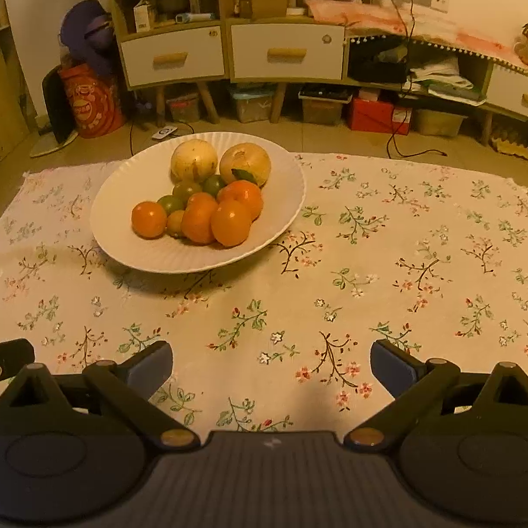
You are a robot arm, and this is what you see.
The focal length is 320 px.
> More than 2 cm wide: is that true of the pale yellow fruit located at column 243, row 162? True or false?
True.
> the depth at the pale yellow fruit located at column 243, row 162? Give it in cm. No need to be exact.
29 cm.
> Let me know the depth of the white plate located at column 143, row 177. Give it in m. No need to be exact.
0.33 m.
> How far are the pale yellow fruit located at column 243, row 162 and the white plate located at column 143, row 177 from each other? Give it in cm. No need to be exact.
12 cm.
